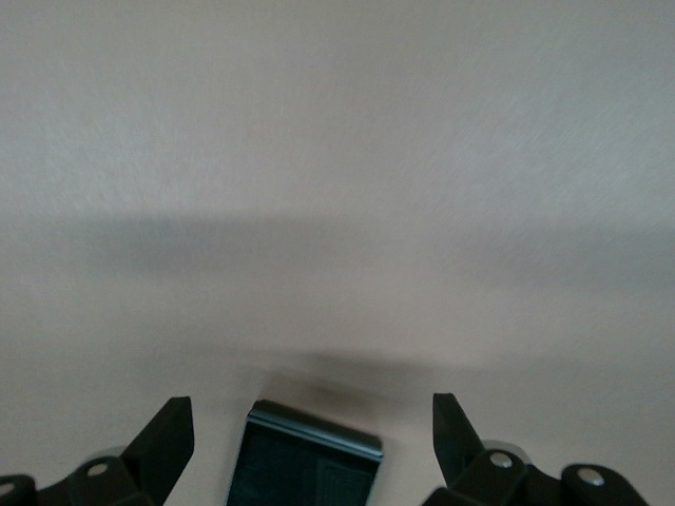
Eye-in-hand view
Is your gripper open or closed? My gripper is open, with its two fingers apart.
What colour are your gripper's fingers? Black
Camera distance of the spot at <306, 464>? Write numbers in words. Twenty centimetres
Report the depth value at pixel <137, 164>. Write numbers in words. Twenty centimetres
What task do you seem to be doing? I seem to be reaching to pick up an object from a plain pale surface.
